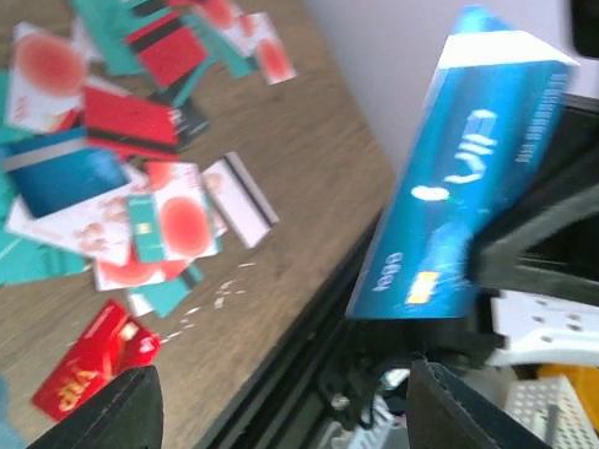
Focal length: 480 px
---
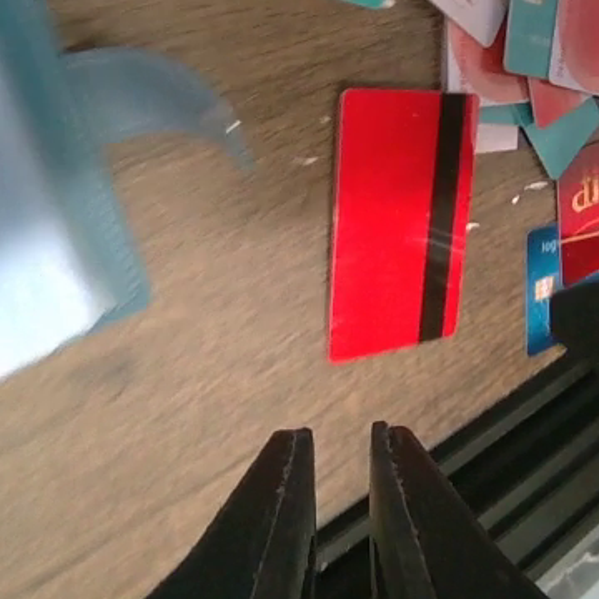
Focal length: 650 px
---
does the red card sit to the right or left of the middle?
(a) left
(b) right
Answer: (b)
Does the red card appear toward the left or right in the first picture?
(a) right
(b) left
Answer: (b)
